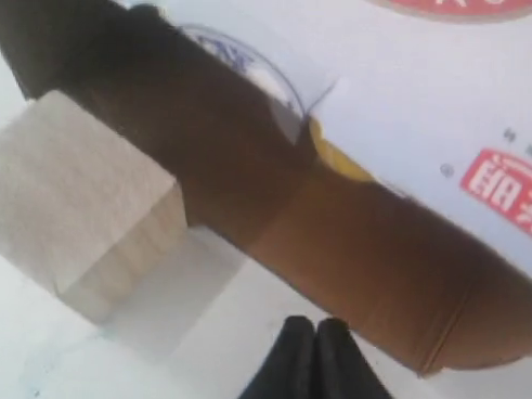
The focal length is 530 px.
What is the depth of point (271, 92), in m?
0.138
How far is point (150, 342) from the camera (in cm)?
23.9
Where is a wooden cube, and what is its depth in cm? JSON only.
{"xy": [77, 208], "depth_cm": 18.9}
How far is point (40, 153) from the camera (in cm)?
19.5
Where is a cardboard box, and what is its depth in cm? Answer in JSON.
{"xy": [418, 281], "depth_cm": 26.8}
